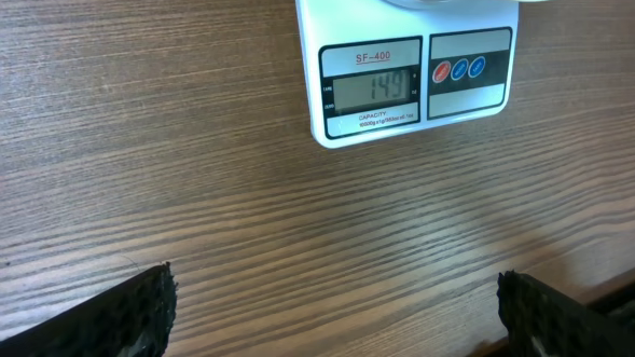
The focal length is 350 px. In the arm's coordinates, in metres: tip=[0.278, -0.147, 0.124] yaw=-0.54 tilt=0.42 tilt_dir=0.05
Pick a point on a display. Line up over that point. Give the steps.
Display: at (382, 87)
Spot straight below the gripper: (268, 170)
Gap right in the picture ≈ 0.068 m
Gap up in the picture ≈ 0.052 m
Picture right, in the arm's axes = (cos(yaw), sin(yaw)) = (cos(-0.54), sin(-0.54)) = (0.858, -0.514)
Picture up, in the arm's axes = (-sin(yaw), cos(yaw)) = (0.514, 0.858)
Move = gap right × picture right + gap up × picture up = 0.068 × (0.858, -0.514) + 0.052 × (0.514, 0.858) = (0.085, 0.010) m
New position = tip + move = (0.278, -0.147) + (0.085, 0.010) = (0.363, -0.137) m
Length of the move = √(0.085² + 0.010²) = 0.086 m
Lined up already (within 0.02 m)? 0.086 ≥ 0.02, so no
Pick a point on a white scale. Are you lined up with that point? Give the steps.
White scale: at (408, 49)
Spot straight below the gripper: (268, 170)
Gap right in the picture ≈ 0.083 m
Gap up in the picture ≈ 0.075 m
Picture right, in the arm's axes = (cos(yaw), sin(yaw)) = (cos(-0.54), sin(-0.54)) = (0.858, -0.514)
Picture up, in the arm's axes = (-sin(yaw), cos(yaw)) = (0.514, 0.858)
Move = gap right × picture right + gap up × picture up = 0.083 × (0.858, -0.514) + 0.075 × (0.514, 0.858) = (0.110, 0.022) m
New position = tip + move = (0.278, -0.147) + (0.110, 0.022) = (0.388, -0.125) m
Length of the move = √(0.110² + 0.022²) = 0.112 m
Lined up (within 0.02 m)? 0.112 ≥ 0.02, so no
